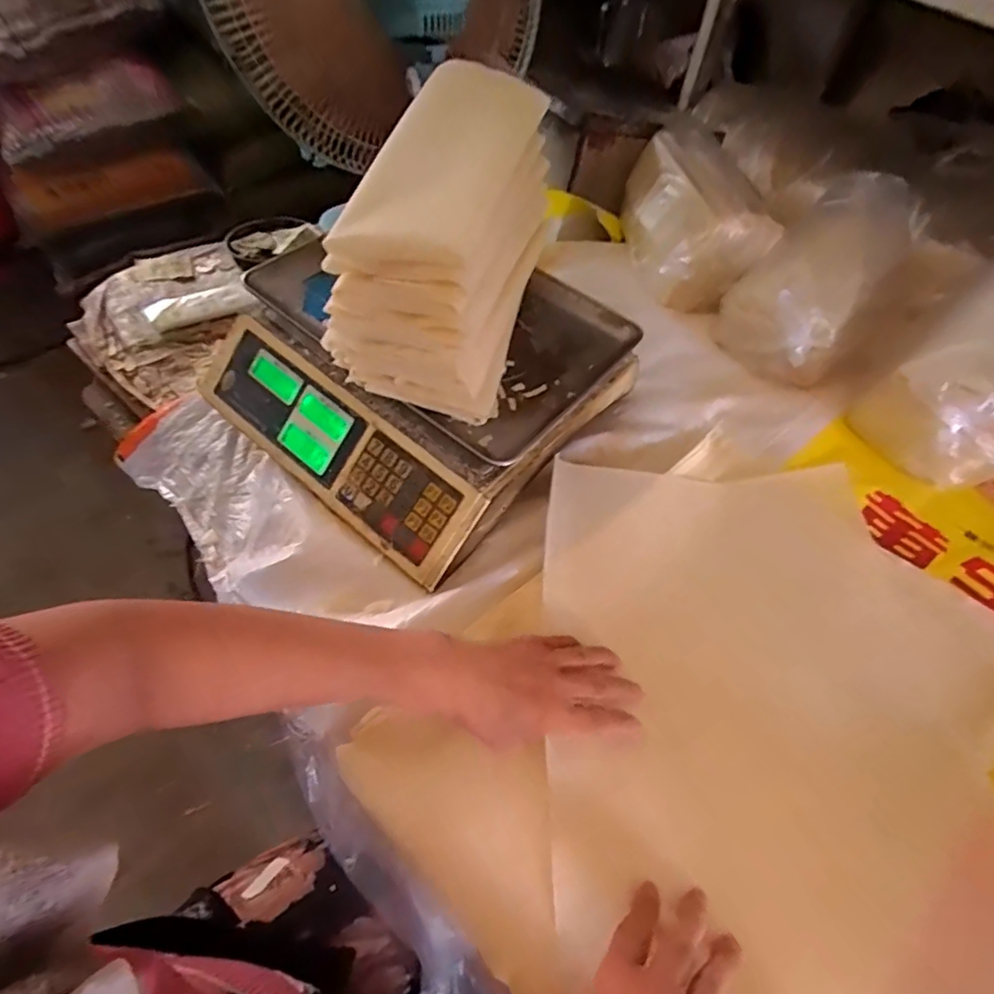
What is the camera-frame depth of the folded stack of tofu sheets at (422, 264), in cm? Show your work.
Opposite edges: (481, 63), (386, 397)
True size across the line of sight ≈ 29.8 cm
Size in pixels = √((481 - 386)² + (397 - 63)²) = 347 px
Focal length ≈ 560 px
Distance from the camera = focal length · true size / size in pixels = 560 · 29.8 / 347 = 48.1 cm
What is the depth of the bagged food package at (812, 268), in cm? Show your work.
Opposite edges: (907, 186), (745, 367)
True size across the line of sight ≈ 28.8 cm
Size in pixels = √((907 - 745)² + (367 - 186)²) = 243 px
Distance from the camera = focal length · true size / size in pixels = 560 · 28.8 / 243 = 66.4 cm
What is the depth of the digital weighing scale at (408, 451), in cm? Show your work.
Opposite edges: (245, 271), (511, 504)
True size across the line of sight ≈ 35.2 cm
Size in pixels = √((511 - 245)² + (504 - 271)²) = 354 px
Distance from the camera = focal length · true size / size in pixels = 560 · 35.2 / 354 = 55.7 cm
